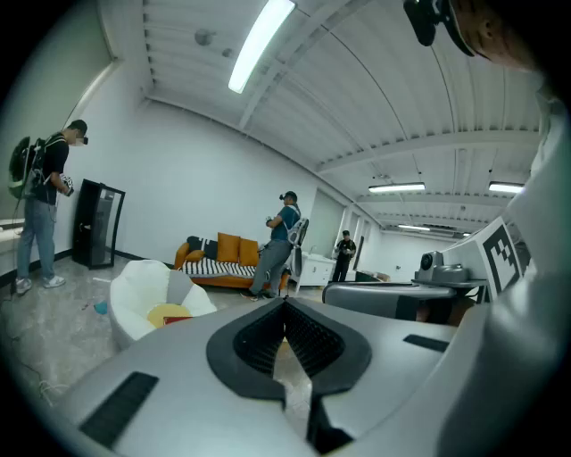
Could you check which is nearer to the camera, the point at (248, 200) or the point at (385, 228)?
point at (248, 200)

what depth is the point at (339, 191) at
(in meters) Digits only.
3.61

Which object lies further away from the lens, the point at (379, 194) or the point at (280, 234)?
point at (379, 194)

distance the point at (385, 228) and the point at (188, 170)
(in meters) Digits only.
6.77

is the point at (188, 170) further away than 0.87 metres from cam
yep

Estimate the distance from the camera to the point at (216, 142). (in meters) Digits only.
1.98

